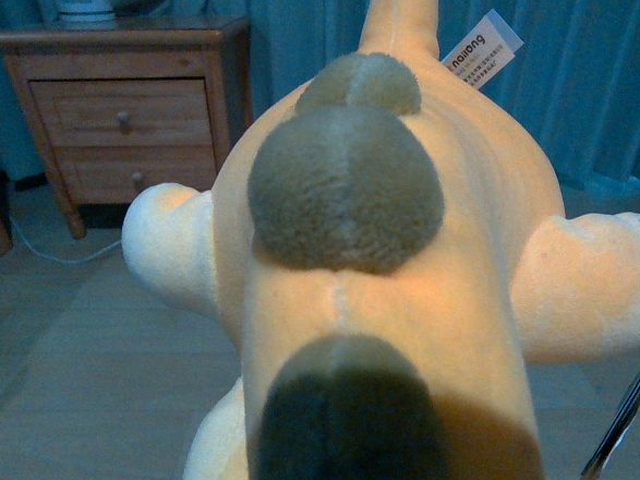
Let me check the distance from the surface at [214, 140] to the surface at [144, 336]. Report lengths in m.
0.460
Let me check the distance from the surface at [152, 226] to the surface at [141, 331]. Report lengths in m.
0.823
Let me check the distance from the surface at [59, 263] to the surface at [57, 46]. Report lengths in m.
0.497
